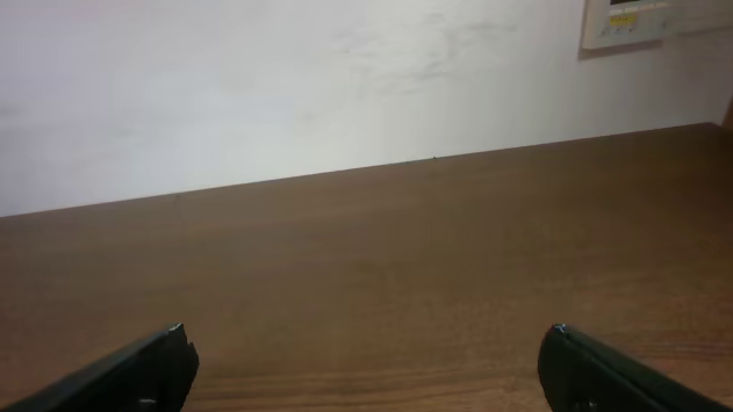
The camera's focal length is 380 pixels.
### Measure how far the white wall at [346, 79] and the spot at [688, 137] are from each other. Give it in mm. A rough figure will do. Say it as you would aloud.
Five hundred thirty millimetres

### Is the gap between the camera and the white wall at [346, 79] smaller than 980 millimetres?
Yep

### what's the gap in depth from the spot at [157, 250] to the spot at [688, 137]
Give it in mm. A rough figure will do. Say it as you would aloud.
Ninety millimetres

### How far is the spot at [188, 196] from me, looking through this camera, in mm? A rough figure will do. Say it as you would aloud.
Six hundred twenty-one millimetres

### What's the distance from my viewpoint to the spot at [268, 64], in mm? A rough figure will do. Say it as you would aloud.
Five hundred fifty-one millimetres

### What depth does the camera see the spot at [85, 71] at, in mm? A rough figure will do. Say it as you would aloud.
Five hundred forty-six millimetres

### Distance from the spot at [188, 196] to the spot at [268, 64], in mm? A rough figure will do. Say it as you would aloud.
Two hundred fifty-five millimetres

